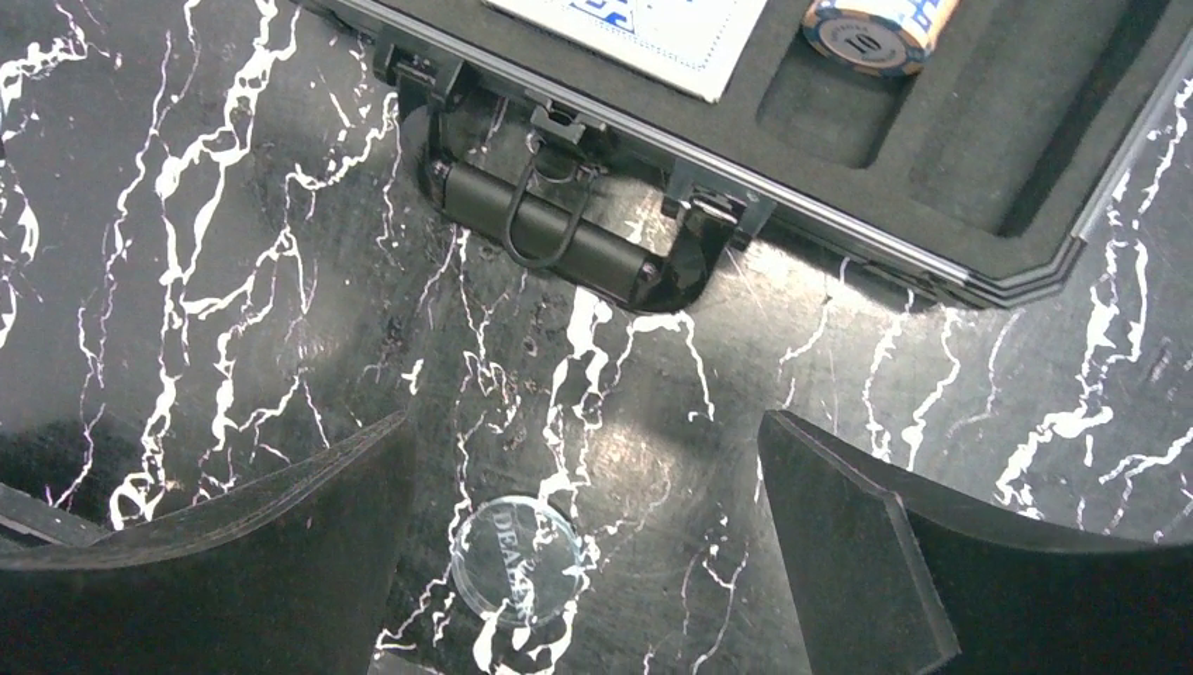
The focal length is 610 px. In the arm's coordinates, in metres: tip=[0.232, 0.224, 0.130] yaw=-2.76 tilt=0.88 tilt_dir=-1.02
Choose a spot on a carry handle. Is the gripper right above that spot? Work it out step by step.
Carry handle: at (563, 239)
Where the gripper would land: (630, 381)
Error right in the image ≈ -0.021 m
Error up in the image ≈ 0.057 m
Image right, in the arm's axes = (cos(yaw), sin(yaw)) = (cos(-2.76), sin(-2.76)) = (-0.928, -0.372)
Image up, in the arm's axes = (-sin(yaw), cos(yaw)) = (0.372, -0.928)
Move = error right * image right + error up * image up = -0.021 * (-0.928, -0.372) + 0.057 * (0.372, -0.928) = (0.041, -0.045) m
New position = tip + move = (0.232, 0.224) + (0.041, -0.045) = (0.273, 0.179) m
Distance to move = sqrt(0.041^2 + (-0.045)^2) = 0.061 m
Lined up (within 0.02 m)? 0.061 >= 0.02, so no
